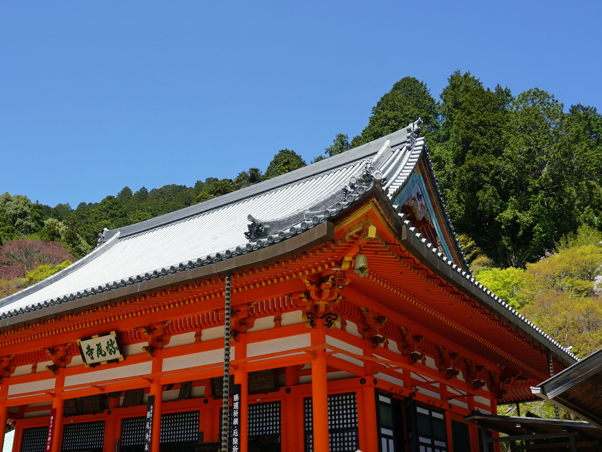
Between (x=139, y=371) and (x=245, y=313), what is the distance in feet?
10.5

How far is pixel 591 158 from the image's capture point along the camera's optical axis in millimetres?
44827

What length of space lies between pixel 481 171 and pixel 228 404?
134 feet

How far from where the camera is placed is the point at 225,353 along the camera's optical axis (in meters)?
9.10

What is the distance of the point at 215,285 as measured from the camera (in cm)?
1072

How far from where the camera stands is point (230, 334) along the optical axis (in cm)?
1129

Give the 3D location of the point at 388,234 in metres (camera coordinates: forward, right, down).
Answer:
(9.40, 1.30, 0.13)

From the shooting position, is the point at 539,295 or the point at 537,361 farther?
the point at 539,295

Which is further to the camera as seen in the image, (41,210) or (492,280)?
(41,210)

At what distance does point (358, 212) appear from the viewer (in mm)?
8795

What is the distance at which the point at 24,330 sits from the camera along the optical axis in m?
13.3

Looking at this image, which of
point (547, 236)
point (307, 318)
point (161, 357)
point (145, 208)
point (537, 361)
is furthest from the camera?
point (145, 208)

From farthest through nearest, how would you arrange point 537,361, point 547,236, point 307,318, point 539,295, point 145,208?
point 145,208 > point 547,236 > point 539,295 > point 537,361 > point 307,318

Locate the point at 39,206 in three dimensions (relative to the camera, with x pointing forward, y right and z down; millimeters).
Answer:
(65453, -28167, -2062)

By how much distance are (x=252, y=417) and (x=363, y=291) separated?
397 cm

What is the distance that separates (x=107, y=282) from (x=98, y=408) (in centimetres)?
346

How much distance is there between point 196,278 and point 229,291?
0.69m

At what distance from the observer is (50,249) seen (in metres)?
45.6

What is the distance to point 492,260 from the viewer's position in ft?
153

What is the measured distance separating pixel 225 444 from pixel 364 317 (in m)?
4.27

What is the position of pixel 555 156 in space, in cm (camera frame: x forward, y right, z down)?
(4449, 1753, -471)

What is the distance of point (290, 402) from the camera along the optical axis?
12790 millimetres

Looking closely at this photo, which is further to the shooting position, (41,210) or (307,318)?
(41,210)
